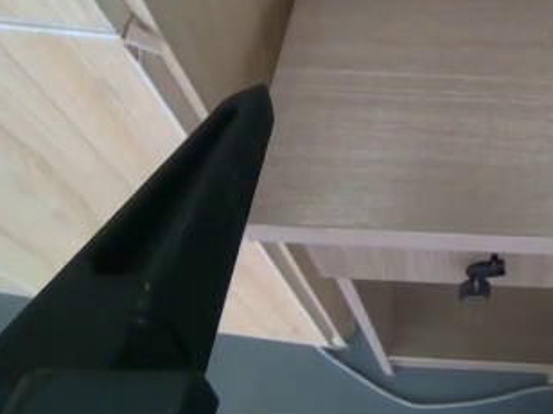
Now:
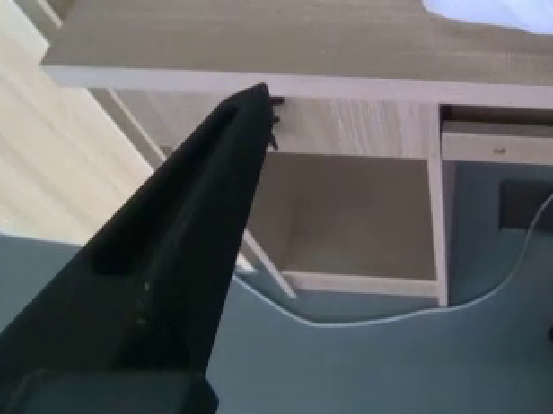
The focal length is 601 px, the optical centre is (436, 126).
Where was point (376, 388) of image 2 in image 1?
out of view
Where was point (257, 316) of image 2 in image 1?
[351, 397]
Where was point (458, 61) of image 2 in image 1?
out of view
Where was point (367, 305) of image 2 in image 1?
[469, 383]
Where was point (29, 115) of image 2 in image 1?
hidden
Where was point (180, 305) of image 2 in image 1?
on the gripper
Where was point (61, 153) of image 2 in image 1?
hidden
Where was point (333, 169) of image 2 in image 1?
hidden
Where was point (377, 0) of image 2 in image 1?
out of view
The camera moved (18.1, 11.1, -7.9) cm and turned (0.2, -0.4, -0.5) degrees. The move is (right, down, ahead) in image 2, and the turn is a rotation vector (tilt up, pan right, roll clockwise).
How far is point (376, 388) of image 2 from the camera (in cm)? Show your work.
In image 1: out of view, so can't triangulate
Depth by eye ~ 99.0 cm
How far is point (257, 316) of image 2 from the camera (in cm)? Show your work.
In image 1: (351, 397)
Lens distortion: small
With the camera's turn undone = (351, 397) rotated by (-0.2, 0.4, 0.5) degrees = (353, 399)
Shift in x = 353 - 257 = 96 px
Pixels from centre = 353 - 436 = -83 px
Depth = (focal length * move right - pixels from centre * move ahead) / shift = (601 * 18.1 - (-83) * (-7.9)) / 96 = (10878.1 - 655.7) / 96 = 10222.4 / 96 = 106.5 cm
